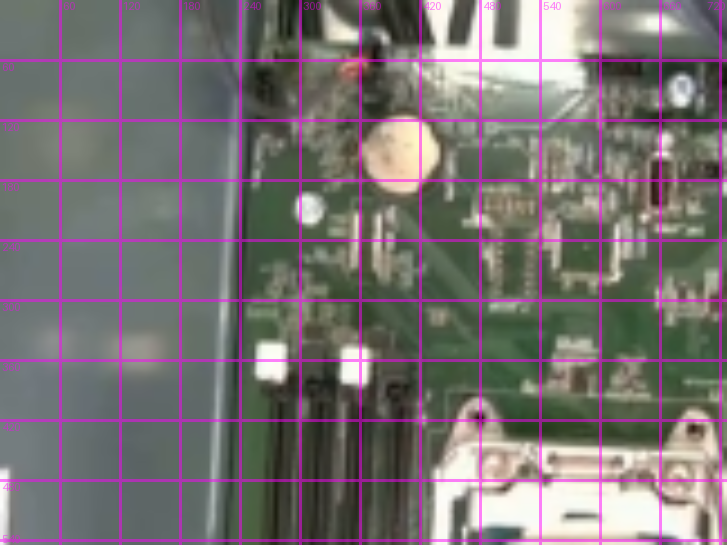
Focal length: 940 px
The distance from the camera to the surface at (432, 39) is 26.2 centimeters.
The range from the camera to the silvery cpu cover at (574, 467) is 22.7 centimeters.
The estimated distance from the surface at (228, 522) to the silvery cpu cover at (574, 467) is 9.0 centimeters.
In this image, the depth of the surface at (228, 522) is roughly 24.6 centimeters.
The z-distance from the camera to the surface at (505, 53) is 24.6 centimeters.
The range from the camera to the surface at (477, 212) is 24.4 centimeters.
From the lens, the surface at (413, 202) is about 24.6 centimeters away.
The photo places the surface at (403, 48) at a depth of 25.1 centimeters.
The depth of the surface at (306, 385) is 23.2 centimeters.
